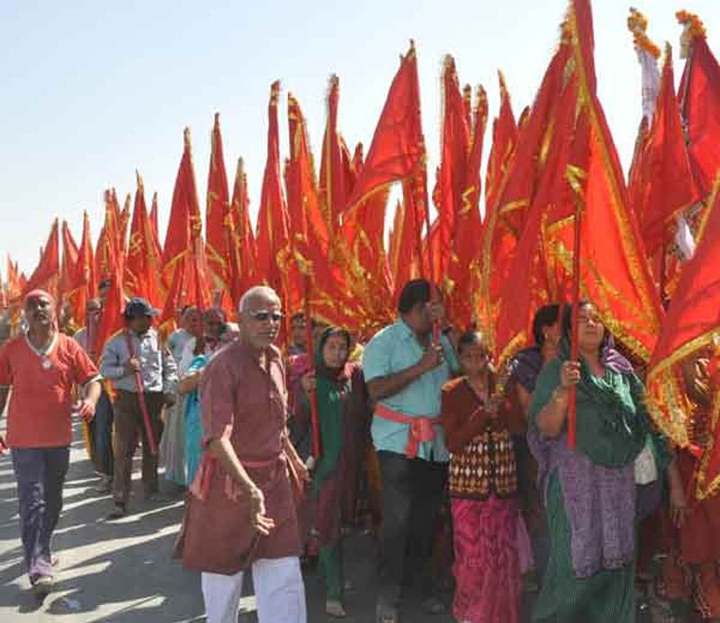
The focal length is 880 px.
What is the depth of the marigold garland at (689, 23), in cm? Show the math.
Opposite edges: (681, 9), (704, 37)
Actual size ~ 21.7 cm
Size in the image = sqrt((704 - 681)**2 + (37 - 9)**2) = 36 px
Distance from the camera = focal length * actual size / size in the image = 880 * 21.7 / 36 = 530.4 cm
